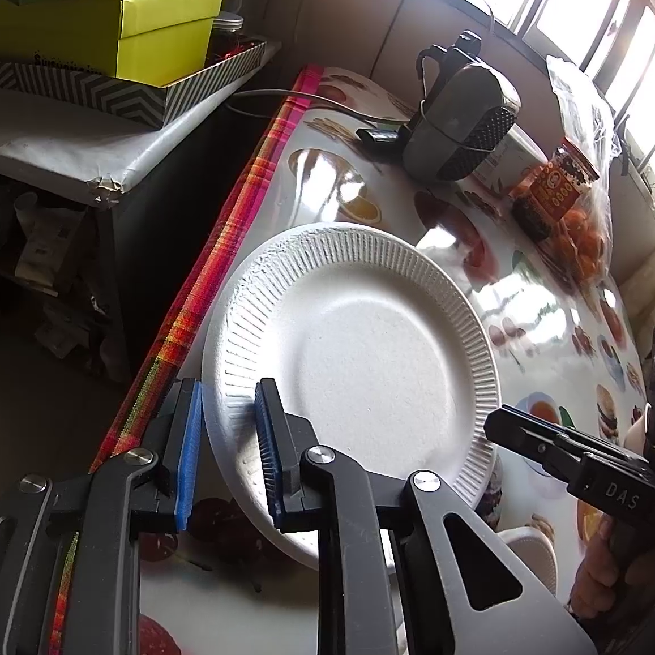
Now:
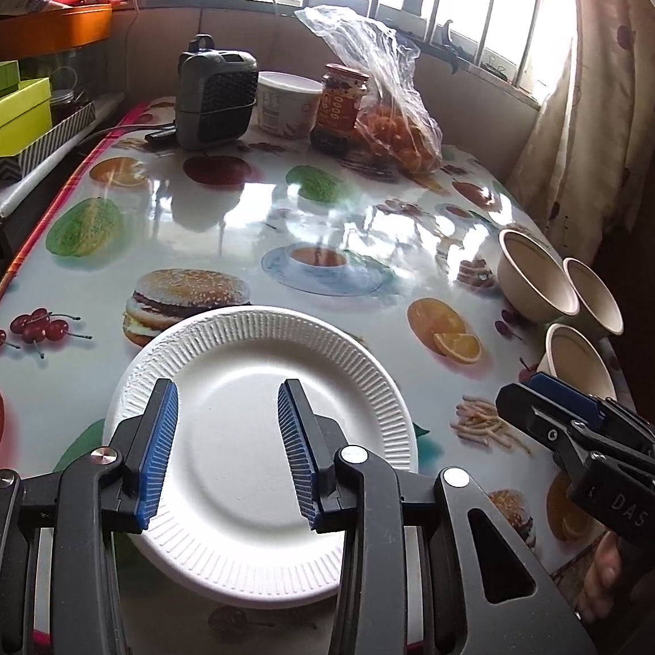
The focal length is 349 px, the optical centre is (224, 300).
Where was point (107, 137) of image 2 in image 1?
[289, 103]
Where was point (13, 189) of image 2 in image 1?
[144, 143]
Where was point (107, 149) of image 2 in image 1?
[301, 127]
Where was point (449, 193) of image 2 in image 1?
[600, 319]
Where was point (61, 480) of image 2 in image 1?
on the gripper
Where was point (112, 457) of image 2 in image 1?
on the gripper
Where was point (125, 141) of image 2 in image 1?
[327, 125]
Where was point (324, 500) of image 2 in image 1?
on the gripper
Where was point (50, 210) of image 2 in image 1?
[232, 223]
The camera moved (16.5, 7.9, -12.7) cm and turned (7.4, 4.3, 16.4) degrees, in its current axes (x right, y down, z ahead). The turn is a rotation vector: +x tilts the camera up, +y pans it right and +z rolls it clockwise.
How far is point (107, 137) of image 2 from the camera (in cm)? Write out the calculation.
Match in image 1: (289, 103)
Lens distortion: too large to triangulate
Depth by eye ≈ 45.3 cm
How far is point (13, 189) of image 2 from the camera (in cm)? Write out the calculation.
Match in image 1: (144, 143)
Lens distortion: too large to triangulate
Depth by eye ≈ 36.4 cm
